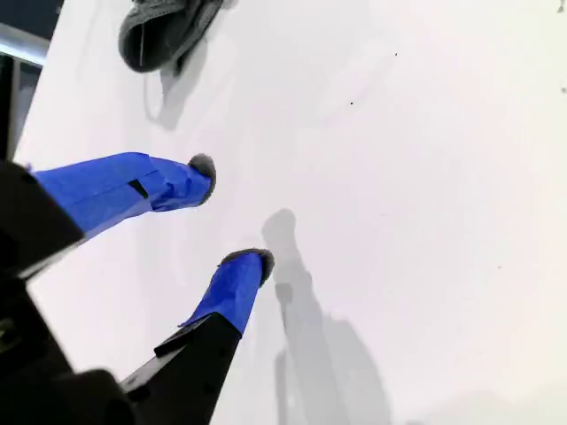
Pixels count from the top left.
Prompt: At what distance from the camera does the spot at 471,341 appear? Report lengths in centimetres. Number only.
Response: 11.0

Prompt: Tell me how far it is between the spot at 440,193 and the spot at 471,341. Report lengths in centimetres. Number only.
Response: 4.2

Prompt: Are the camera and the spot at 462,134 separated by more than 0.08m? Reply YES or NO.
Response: YES

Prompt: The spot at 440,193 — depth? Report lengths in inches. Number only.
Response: 4.7

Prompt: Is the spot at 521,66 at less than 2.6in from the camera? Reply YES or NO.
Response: NO

